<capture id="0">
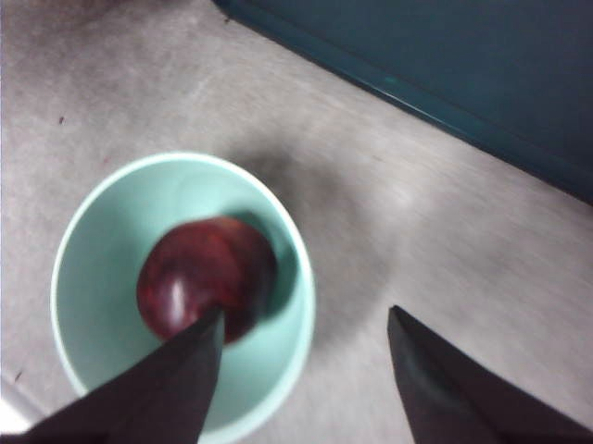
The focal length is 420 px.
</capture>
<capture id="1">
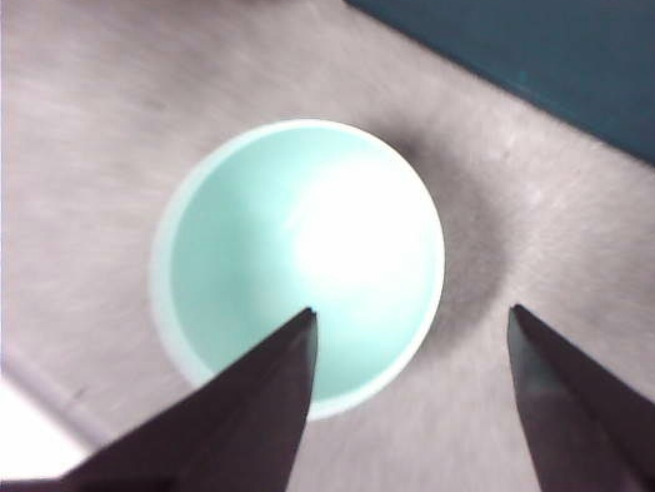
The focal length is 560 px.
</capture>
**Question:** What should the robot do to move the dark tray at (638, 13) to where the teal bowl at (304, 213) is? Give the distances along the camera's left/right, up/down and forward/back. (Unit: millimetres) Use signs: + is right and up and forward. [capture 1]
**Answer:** (-168, -100, +5)

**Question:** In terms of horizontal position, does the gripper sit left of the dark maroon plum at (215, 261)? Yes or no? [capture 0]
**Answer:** no

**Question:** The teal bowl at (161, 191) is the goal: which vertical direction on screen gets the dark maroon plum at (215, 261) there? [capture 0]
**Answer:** up

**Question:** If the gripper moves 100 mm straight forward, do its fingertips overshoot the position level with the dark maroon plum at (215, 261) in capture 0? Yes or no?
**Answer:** yes

